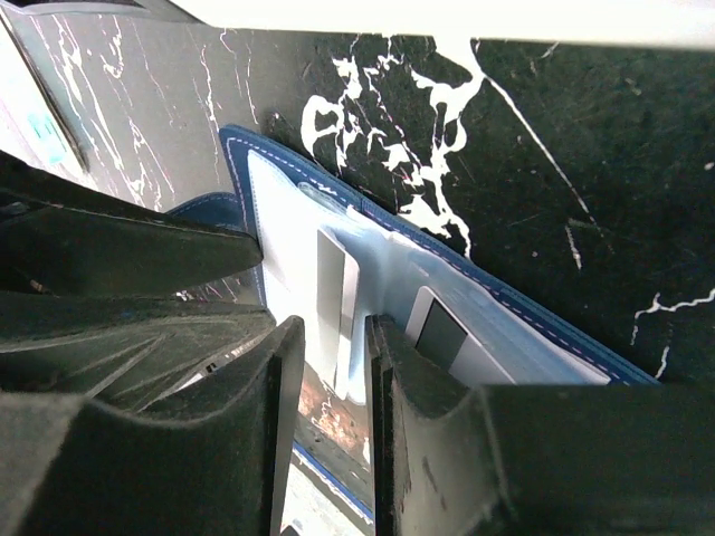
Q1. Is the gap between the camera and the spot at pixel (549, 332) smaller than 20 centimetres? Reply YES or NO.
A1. YES

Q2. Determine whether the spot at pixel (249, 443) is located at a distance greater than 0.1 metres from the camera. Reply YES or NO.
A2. NO

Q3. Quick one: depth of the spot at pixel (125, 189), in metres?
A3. 0.297 metres.

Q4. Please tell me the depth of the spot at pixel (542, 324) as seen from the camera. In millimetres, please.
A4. 98 millimetres.

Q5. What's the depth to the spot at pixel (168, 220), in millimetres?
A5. Roughly 155 millimetres.

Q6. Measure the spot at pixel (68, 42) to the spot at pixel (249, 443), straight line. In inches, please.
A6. Close to 9.9 inches.

